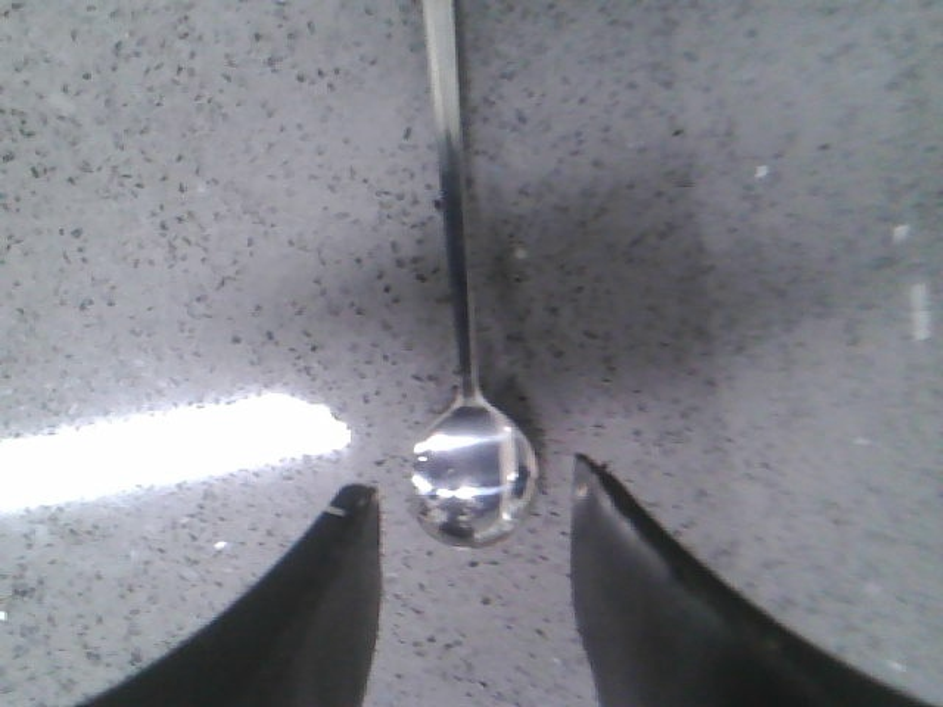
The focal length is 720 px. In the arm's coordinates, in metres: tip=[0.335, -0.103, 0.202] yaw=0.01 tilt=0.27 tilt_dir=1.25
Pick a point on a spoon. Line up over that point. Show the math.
Spoon: at (476, 463)
Where the gripper would land: (453, 414)
Offset right in the image: about 0.007 m
Offset up in the image: about -0.015 m
Image right, in the arm's axes = (cos(yaw), sin(yaw)) = (cos(0.01), sin(0.01)) = (1.000, 0.010)
Image up, in the arm's axes = (-sin(yaw), cos(yaw)) = (-0.010, 1.000)
Move = offset right * image right + offset up * image up = 0.007 * (1.000, 0.010) + (-0.015) * (-0.010, 1.000) = (0.007, -0.015) m
Target = tip + move = (0.335, -0.103) + (0.007, -0.015) = (0.342, -0.118) m
Distance to move = sqrt(0.007^2 + (-0.015)^2) = 0.017 m
Already lined up (within 0.02 m)? 0.017 < 0.02, so yes
